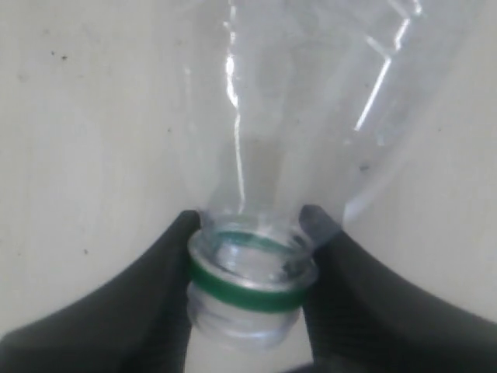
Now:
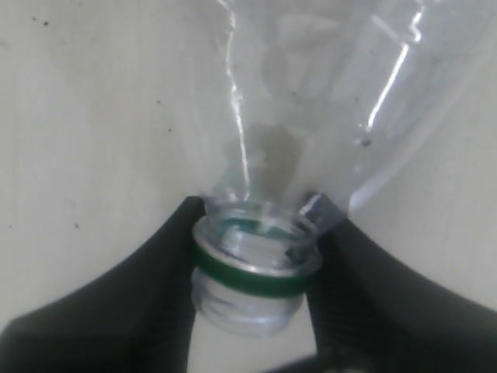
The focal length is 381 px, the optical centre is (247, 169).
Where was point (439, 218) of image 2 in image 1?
[445, 219]
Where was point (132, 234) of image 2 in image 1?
[148, 235]
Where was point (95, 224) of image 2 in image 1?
[112, 226]
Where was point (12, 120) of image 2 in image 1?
[31, 124]
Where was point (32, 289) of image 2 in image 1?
[47, 290]
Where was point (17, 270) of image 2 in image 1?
[33, 272]
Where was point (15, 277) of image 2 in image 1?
[31, 279]
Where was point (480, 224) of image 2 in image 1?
[483, 225]
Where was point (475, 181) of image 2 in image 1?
[479, 183]
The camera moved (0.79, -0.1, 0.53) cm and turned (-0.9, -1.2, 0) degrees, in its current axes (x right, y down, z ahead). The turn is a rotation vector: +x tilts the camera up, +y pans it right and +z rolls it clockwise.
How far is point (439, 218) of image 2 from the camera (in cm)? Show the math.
In image 1: (445, 219)
Lens distortion: small
Corrected for the turn = (445, 219) rotated by (0.9, 1.2, 0) degrees = (455, 213)
Parallax in x = 455 - 439 = 16 px
Pixels from centre = 455 - 247 = 208 px
Depth = (focal length × move right - pixels from centre × move ahead) / parallax = (381 × 0.79 - 208 × 0.53) / 16 = (300.99 - 110.24) / 16 = 190.75 / 16 = 11.9 cm
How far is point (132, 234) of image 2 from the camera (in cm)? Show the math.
In image 1: (148, 235)
Lens distortion: small
Corrected for the turn = (148, 235) rotated by (0.9, 1.2, 0) degrees = (157, 229)
Parallax in x = 157 - 132 = 25 px
Pixels from centre = 157 - 247 = -90 px
Depth = (focal length × move right - pixels from centre × move ahead) / parallax = (381 × 0.79 - (-90) × 0.53) / 25 = (300.99 - (-47.7)) / 25 = 348.69 / 25 = 13.9 cm
